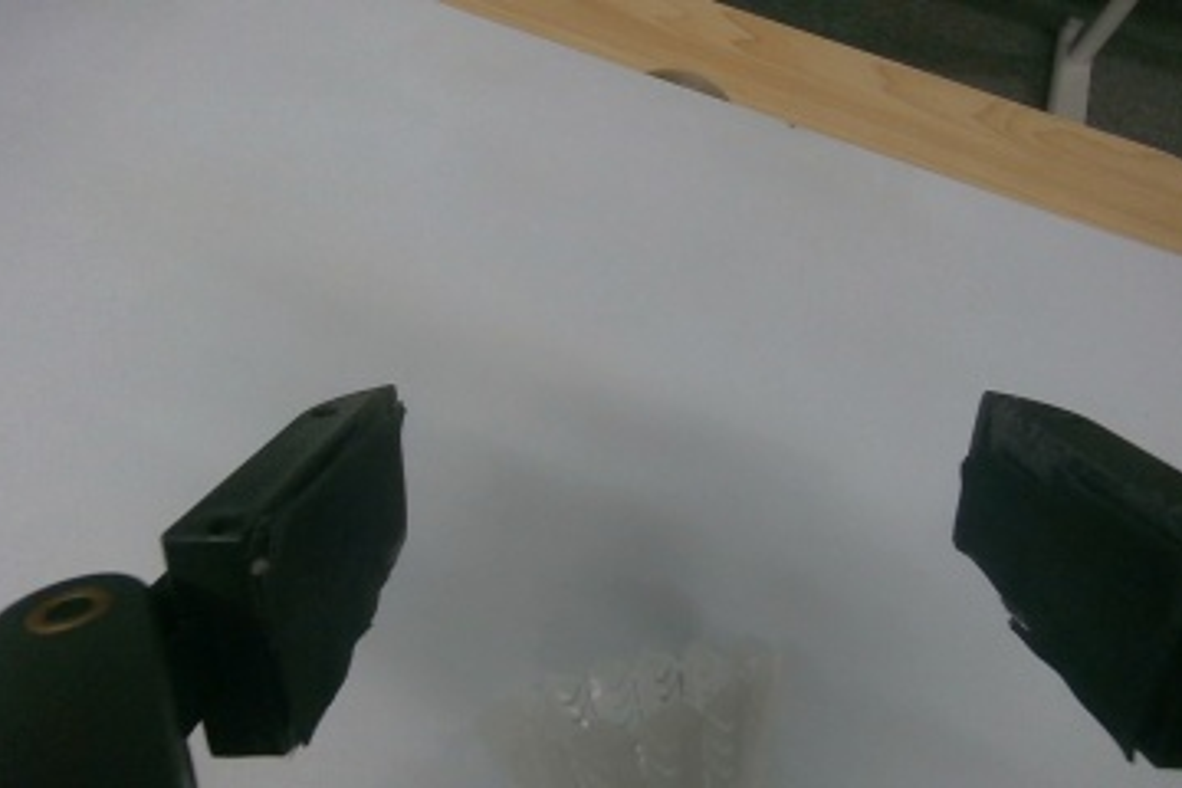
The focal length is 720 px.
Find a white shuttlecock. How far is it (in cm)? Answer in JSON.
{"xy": [651, 723], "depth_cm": 17.6}
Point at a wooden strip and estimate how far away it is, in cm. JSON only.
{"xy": [1091, 175], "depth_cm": 33.0}
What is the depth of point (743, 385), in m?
0.23
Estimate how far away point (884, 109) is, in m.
0.33
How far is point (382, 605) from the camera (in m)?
0.18
